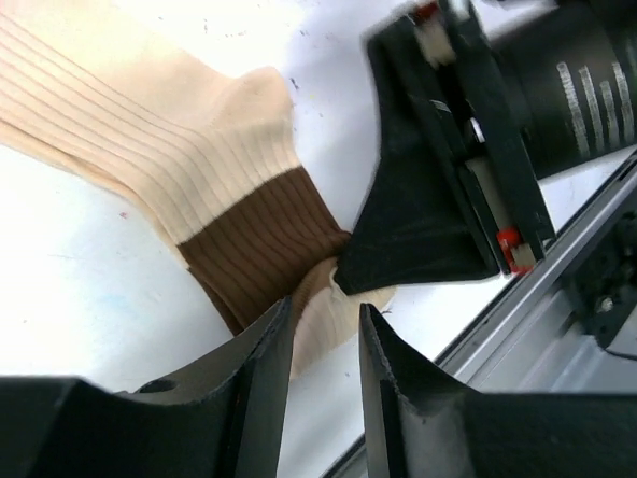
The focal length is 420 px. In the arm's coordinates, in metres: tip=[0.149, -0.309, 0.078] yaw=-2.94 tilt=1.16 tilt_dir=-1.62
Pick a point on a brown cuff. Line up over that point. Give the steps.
Brown cuff: pixel (256, 252)
Going straight down, the gripper lands at: (261, 321)
Gap right in the image ≈ -0.008 m
Gap up in the image ≈ 0.032 m
Image right, in the arm's axes = (cos(yaw), sin(yaw)) = (cos(-2.94), sin(-2.94)) = (-0.980, -0.200)
Image up, in the arm's axes = (-sin(yaw), cos(yaw)) = (0.200, -0.980)
Move = gap right × image right + gap up × image up = -0.008 × (-0.980, -0.200) + 0.032 × (0.200, -0.980) = (0.014, -0.030) m
New position = tip + move = (0.149, -0.309) + (0.014, -0.030) = (0.163, -0.339) m
Length of the move = √(0.014² + (-0.030)²) = 0.033 m
Lined up already (within 0.02 m)? 0.033 ≥ 0.02, so no
